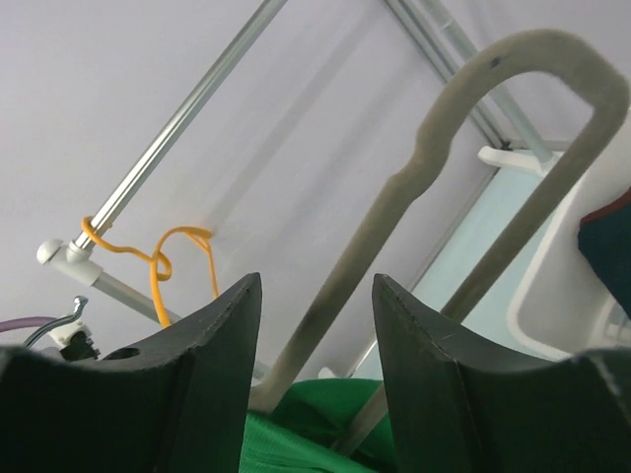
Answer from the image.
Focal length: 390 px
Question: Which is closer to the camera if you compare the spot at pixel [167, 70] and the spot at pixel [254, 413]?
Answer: spot at pixel [254, 413]

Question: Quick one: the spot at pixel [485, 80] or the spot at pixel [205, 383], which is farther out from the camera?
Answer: spot at pixel [485, 80]

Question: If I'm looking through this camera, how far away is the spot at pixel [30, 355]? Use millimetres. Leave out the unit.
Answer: 36

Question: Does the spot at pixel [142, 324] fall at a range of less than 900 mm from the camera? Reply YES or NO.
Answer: YES.

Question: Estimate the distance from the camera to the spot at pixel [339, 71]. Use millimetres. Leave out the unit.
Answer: 712

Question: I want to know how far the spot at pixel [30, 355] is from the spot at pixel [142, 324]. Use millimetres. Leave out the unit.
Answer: 726

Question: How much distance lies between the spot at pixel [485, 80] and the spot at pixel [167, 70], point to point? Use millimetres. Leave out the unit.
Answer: 634

